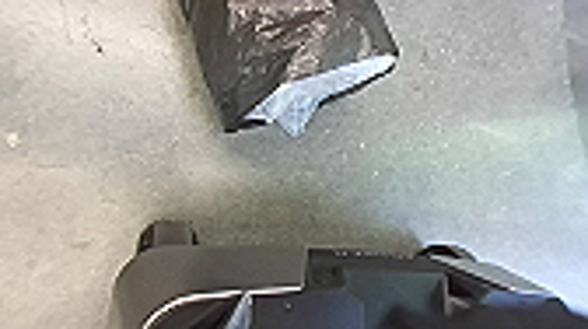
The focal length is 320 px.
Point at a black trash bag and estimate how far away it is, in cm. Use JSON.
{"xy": [292, 50], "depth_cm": 38.9}
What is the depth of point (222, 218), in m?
0.560
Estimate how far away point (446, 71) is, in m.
0.810
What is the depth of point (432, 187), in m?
0.791
